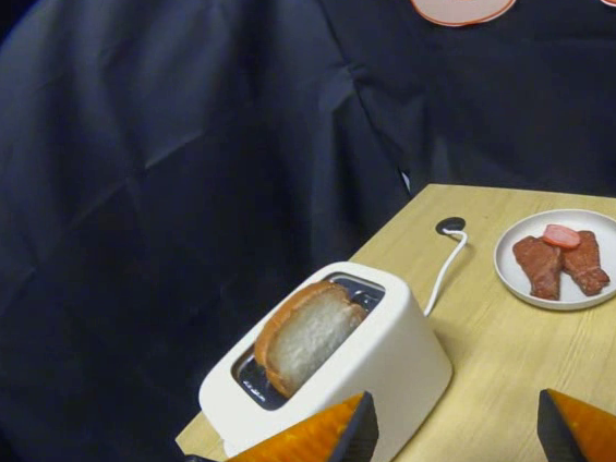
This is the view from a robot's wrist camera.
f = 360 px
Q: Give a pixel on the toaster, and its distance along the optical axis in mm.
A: x=360, y=369, 242mm
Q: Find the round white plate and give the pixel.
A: x=610, y=244
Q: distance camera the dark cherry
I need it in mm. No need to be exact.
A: This photo doesn't show any dark cherry.
